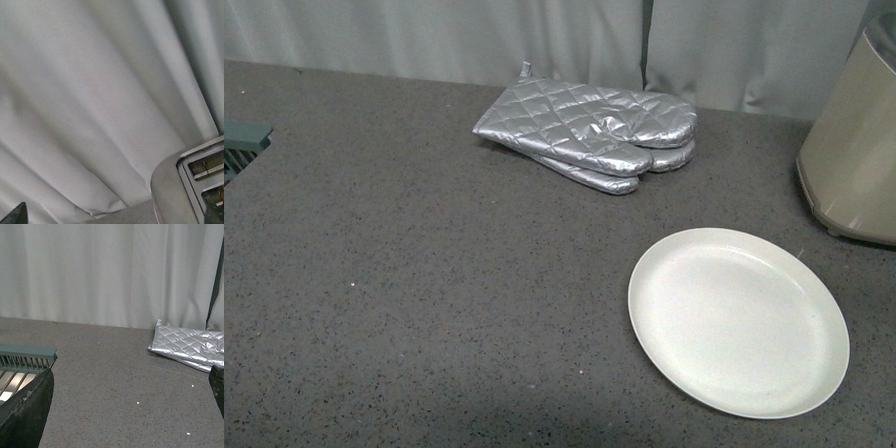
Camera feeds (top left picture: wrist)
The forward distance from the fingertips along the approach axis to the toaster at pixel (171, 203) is 17.6 centimetres.
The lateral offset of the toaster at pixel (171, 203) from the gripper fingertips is 9.0 centimetres right.
